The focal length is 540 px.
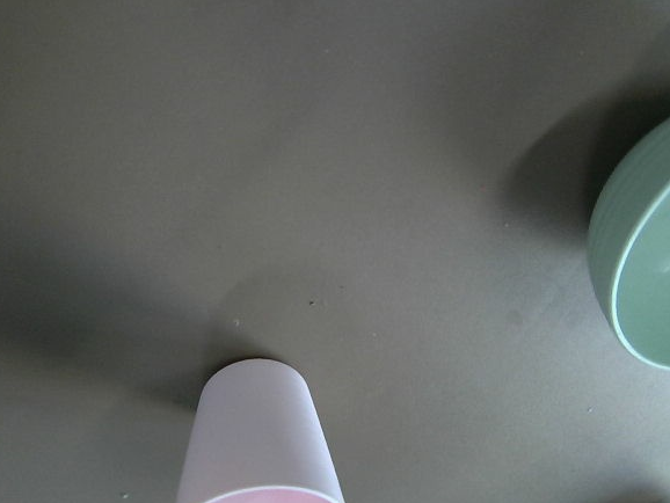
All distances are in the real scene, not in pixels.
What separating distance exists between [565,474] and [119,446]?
0.30m

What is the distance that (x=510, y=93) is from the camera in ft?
0.72

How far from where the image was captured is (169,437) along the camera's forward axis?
0.30m

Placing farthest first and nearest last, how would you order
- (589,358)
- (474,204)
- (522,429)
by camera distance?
(522,429) → (589,358) → (474,204)

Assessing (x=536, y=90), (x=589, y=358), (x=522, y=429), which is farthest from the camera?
(x=522, y=429)

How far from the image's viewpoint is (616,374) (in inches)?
13.06

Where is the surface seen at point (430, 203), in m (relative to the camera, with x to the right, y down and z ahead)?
(0.043, -0.022, 0.243)

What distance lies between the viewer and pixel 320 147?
0.22m

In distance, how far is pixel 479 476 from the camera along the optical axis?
14.47 inches

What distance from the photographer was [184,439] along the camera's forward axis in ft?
0.99

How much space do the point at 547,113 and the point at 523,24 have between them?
0.131 ft

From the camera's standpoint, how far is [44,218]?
8.57 inches

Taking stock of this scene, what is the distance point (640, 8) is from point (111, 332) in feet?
0.87

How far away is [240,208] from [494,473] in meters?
0.27

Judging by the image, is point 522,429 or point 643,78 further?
point 522,429

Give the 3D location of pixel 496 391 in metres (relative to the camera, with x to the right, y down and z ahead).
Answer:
(0.097, 0.084, 0.321)

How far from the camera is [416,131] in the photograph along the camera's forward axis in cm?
22.3

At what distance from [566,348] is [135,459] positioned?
0.26 metres

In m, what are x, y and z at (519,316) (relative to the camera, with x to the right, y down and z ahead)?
(0.101, 0.036, 0.291)

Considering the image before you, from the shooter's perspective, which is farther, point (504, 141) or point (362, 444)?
point (362, 444)

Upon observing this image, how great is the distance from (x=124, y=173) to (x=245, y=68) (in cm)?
6.4

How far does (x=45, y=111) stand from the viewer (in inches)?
7.71
